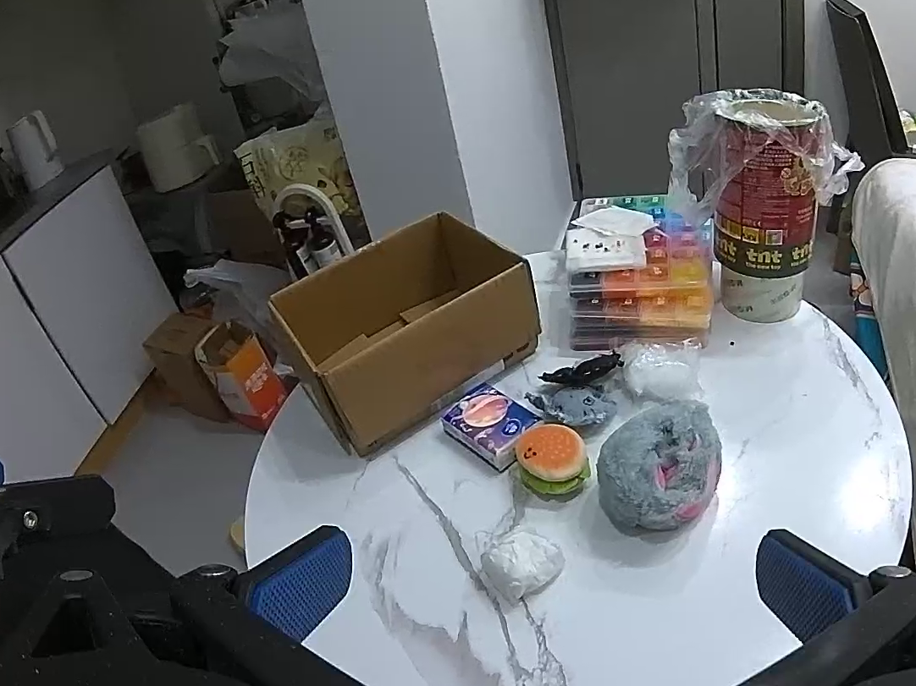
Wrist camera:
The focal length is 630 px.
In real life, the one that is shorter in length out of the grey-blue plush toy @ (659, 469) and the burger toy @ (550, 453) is the burger toy.
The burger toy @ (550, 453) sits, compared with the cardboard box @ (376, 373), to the right in the photo.
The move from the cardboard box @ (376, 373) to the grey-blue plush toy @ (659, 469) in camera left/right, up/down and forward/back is 0.21 m right, 0.06 m down and 0.07 m back.
